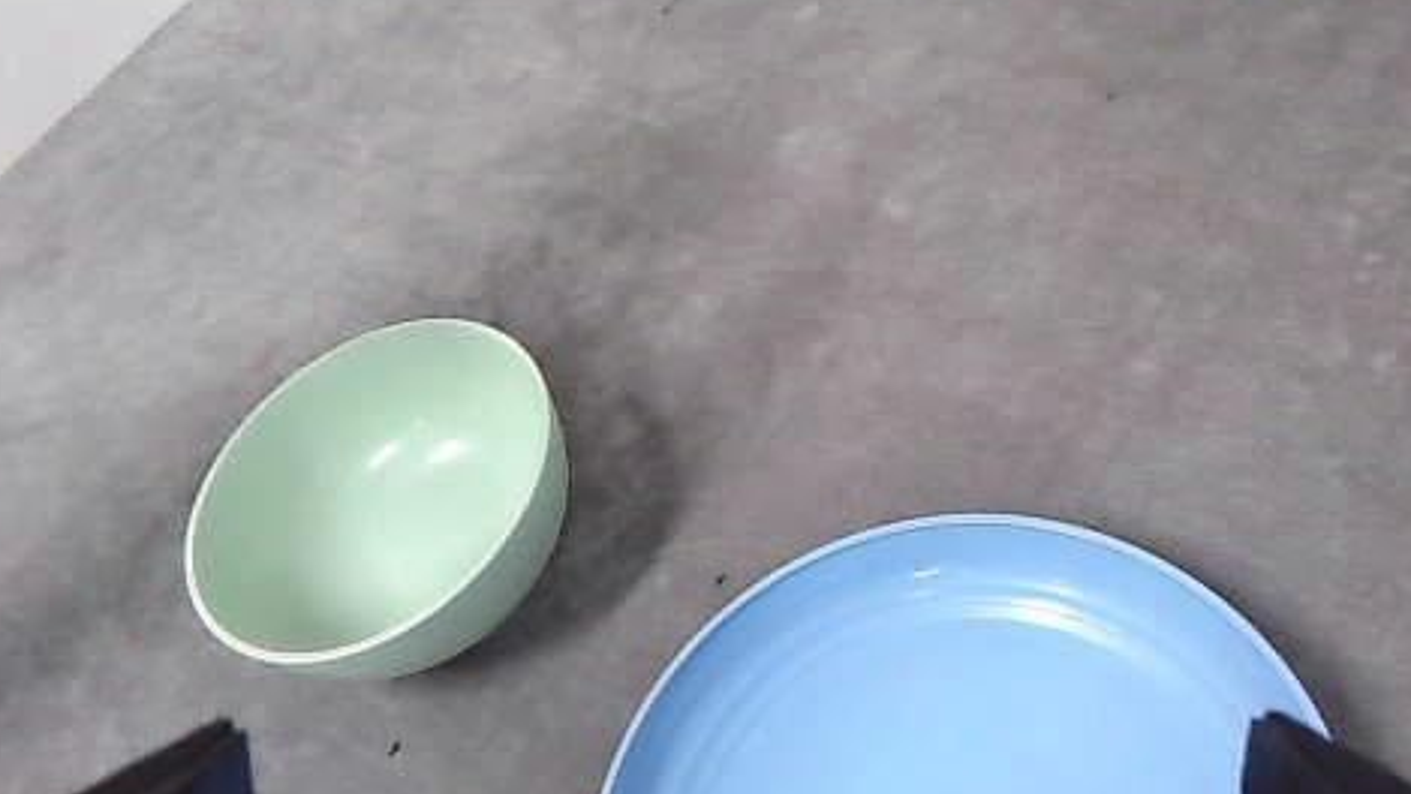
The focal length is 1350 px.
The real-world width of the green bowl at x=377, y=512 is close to 13.8 cm.
